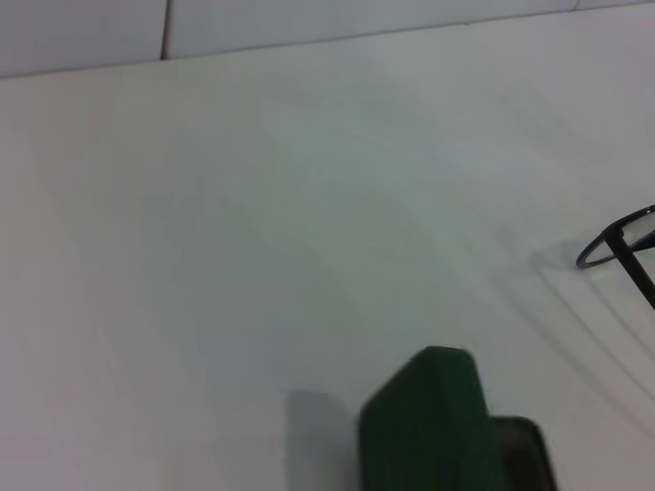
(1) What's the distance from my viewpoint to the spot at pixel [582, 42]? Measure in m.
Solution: 0.605 m.
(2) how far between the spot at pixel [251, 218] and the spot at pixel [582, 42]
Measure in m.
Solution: 0.405 m.
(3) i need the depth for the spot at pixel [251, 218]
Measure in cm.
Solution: 39.5 cm.
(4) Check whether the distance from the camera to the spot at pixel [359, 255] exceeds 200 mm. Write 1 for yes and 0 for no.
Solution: 1
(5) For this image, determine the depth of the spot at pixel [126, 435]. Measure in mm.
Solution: 304 mm.
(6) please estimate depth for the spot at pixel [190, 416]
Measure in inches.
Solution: 12.4 in.
